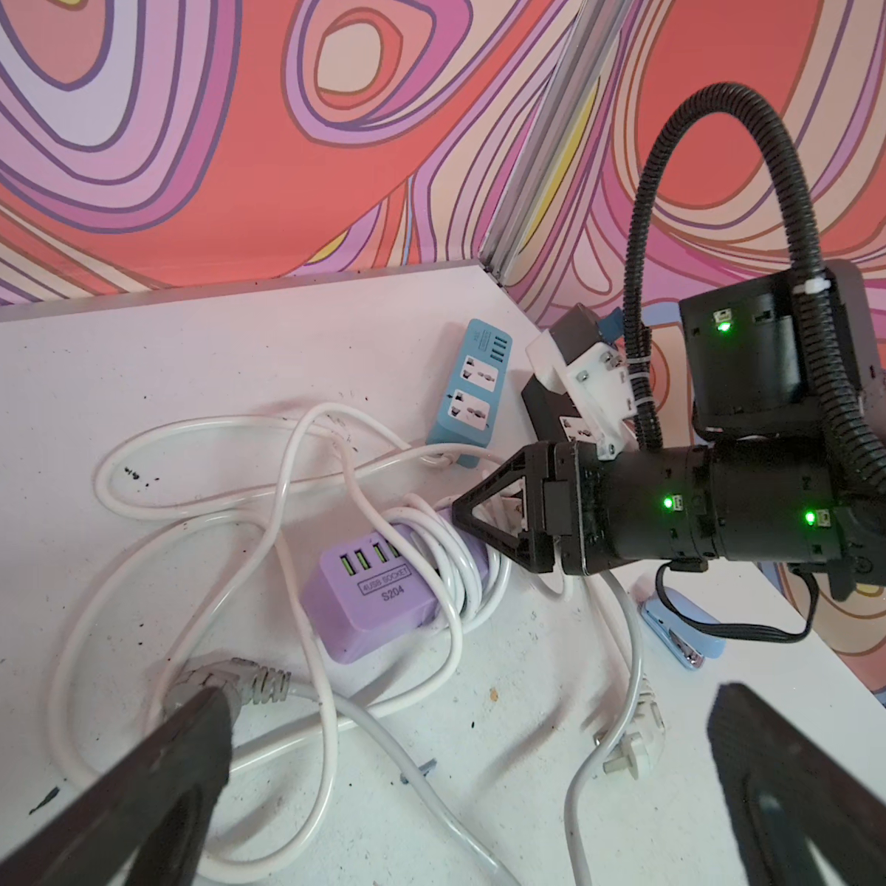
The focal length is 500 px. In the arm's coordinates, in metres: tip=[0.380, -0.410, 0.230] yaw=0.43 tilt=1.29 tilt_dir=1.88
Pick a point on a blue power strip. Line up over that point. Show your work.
Blue power strip: pixel (478, 371)
Going straight down, the gripper lands at: (297, 864)
Offset right in the image ≈ 0.083 m
Offset up in the image ≈ 0.351 m
Image right, in the arm's axes = (cos(yaw), sin(yaw)) = (cos(0.43), sin(0.43)) = (0.909, 0.417)
Image up, in the arm's axes = (-sin(yaw), cos(yaw)) = (-0.417, 0.909)
Move = offset right · image right + offset up · image up = 0.083 · (0.909, 0.417) + 0.351 · (-0.417, 0.909) = (-0.071, 0.354) m
Target = tip + move = (0.380, -0.410) + (-0.071, 0.354) = (0.309, -0.056) m
Distance to move = √((-0.071)² + 0.354²) = 0.361 m
Lined up already (within 0.02 m)? 0.361 ≥ 0.02, so no
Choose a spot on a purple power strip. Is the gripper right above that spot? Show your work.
Purple power strip: pixel (365, 598)
Going straight down, the gripper lands at: (297, 864)
Offset right in the image ≈ 0.004 m
Offset up in the image ≈ 0.100 m
Image right, in the arm's axes = (cos(yaw), sin(yaw)) = (cos(0.43), sin(0.43)) = (0.909, 0.417)
Image up, in the arm's axes = (-sin(yaw), cos(yaw)) = (-0.417, 0.909)
Move = offset right · image right + offset up · image up = 0.004 · (0.909, 0.417) + 0.100 · (-0.417, 0.909) = (-0.038, 0.093) m
Target = tip + move = (0.380, -0.410) + (-0.038, 0.093) = (0.342, -0.317) m
Distance to move = √((-0.038)² + 0.093²) = 0.100 m
Lined up (within 0.02 m)? 0.100 ≥ 0.02, so no
